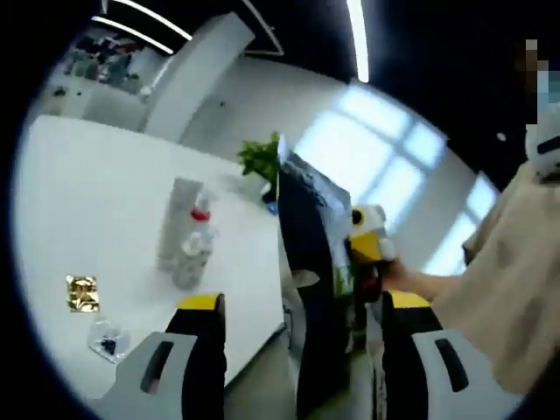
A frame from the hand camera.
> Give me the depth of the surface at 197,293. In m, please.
Estimated at 0.295 m.
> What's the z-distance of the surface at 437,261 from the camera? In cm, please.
About 195.9 cm.
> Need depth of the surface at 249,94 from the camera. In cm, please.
About 248.6 cm.
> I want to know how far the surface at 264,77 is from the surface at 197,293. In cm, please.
roughly 325.8 cm
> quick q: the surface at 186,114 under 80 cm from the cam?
No
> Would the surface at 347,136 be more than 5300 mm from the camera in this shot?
No
